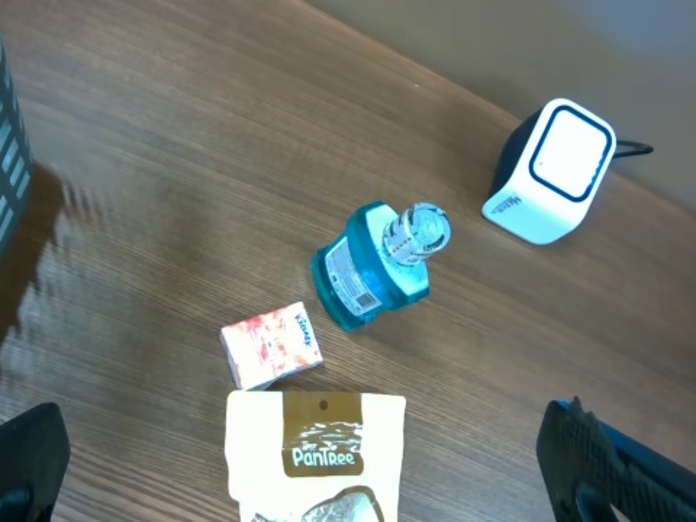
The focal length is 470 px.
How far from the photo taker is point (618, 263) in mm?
575

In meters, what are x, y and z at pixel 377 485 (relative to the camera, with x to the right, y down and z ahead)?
(0.023, 0.183, 0.386)

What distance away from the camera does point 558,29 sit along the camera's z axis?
494 mm

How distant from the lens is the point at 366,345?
1.432 ft

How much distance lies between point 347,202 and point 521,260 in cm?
20.3

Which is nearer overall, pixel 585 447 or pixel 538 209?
pixel 585 447

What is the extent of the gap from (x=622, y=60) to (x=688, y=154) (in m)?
0.159

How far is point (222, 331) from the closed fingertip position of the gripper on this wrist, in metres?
0.289

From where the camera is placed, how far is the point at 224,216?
42.5cm

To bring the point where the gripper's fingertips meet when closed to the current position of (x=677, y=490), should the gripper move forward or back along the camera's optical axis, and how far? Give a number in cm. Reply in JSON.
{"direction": "back", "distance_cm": 2.9}

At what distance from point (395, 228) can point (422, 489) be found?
251 millimetres

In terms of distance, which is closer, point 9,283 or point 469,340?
point 9,283

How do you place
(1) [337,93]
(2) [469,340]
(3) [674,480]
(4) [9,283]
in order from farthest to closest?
(1) [337,93], (2) [469,340], (4) [9,283], (3) [674,480]

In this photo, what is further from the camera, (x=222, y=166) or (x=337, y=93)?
(x=337, y=93)

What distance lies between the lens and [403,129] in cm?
52.7

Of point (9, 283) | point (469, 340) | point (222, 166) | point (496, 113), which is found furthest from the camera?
point (496, 113)

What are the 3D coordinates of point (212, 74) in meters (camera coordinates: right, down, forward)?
(-0.138, -0.189, 0.466)

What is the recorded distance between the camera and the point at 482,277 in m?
0.503

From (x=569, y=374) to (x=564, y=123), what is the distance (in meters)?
0.255

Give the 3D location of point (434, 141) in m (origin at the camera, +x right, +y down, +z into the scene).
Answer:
(0.095, -0.134, 0.536)

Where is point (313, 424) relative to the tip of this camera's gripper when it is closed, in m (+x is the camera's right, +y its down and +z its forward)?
(-0.018, 0.095, 0.276)

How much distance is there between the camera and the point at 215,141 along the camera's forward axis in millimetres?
445

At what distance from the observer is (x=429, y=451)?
0.427 m

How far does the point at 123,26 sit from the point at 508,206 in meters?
0.429

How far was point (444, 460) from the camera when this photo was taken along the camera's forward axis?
430mm

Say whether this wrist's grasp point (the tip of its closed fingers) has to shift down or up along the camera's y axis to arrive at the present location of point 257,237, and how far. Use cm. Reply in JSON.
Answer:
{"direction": "up", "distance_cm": 5.6}

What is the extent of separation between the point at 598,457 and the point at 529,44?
1.743 feet
